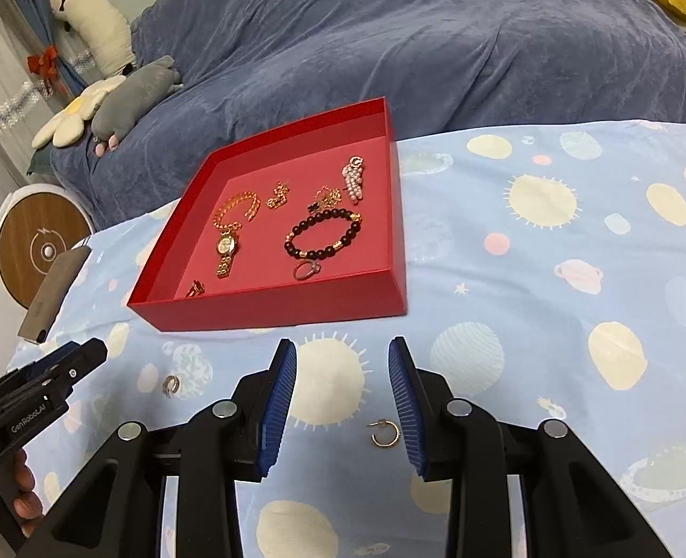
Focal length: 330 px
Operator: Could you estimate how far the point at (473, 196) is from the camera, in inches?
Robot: Approx. 10.2 in.
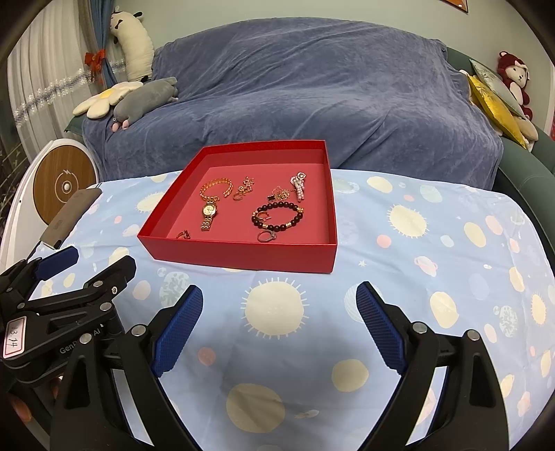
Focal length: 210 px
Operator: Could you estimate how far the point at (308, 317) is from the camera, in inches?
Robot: Approx. 7.8 in.
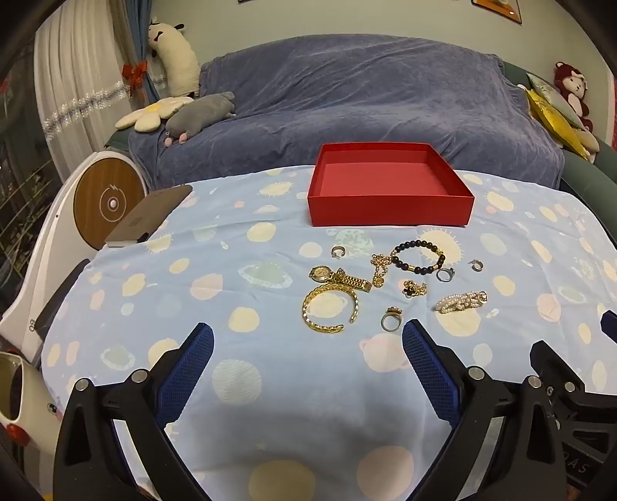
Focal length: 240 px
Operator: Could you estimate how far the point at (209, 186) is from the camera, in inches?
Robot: Approx. 20.2 in.
